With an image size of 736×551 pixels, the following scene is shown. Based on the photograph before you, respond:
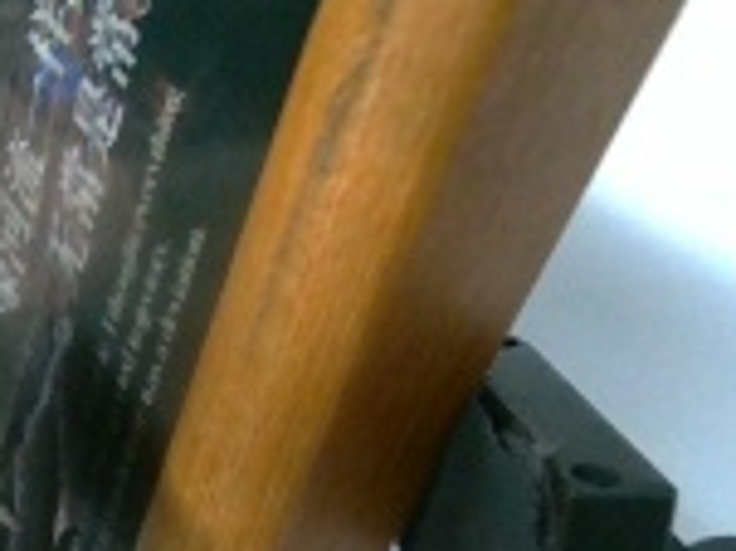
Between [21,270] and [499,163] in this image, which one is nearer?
[499,163]

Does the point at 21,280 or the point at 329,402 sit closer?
the point at 329,402

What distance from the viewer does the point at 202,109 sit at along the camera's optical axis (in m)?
0.08

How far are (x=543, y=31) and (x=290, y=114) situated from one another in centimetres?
1.6

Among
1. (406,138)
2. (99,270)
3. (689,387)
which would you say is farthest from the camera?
(689,387)

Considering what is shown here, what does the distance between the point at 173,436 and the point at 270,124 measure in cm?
2.6

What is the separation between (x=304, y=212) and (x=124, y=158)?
0.02 metres

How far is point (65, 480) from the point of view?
0.298ft

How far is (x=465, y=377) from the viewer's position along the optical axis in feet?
0.28

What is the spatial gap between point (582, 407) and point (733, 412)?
11.6 cm

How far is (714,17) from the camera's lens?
244mm

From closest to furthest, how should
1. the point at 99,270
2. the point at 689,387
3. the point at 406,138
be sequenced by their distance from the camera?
the point at 406,138 → the point at 99,270 → the point at 689,387

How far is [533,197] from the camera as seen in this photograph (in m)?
0.07

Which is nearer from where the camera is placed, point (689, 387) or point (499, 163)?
point (499, 163)

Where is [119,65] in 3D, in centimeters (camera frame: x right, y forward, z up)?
(-2.0, 8.4, 1.7)

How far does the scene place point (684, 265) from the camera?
0.21 meters

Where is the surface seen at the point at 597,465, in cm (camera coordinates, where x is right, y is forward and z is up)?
(1.5, 7.8, -1.3)

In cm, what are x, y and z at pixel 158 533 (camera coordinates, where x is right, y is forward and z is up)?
(-1.6, 8.1, -2.0)

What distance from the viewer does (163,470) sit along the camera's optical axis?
81 mm

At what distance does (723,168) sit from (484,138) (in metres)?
0.17

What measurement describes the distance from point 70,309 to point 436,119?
0.131 feet

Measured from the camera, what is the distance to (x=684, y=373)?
199mm

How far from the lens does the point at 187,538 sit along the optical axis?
0.08 meters
